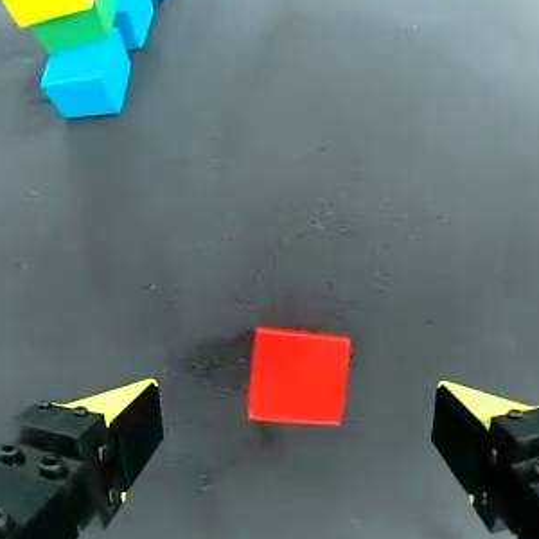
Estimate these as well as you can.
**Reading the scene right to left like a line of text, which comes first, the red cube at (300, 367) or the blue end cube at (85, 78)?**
the red cube

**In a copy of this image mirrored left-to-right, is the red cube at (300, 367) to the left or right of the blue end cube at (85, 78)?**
left

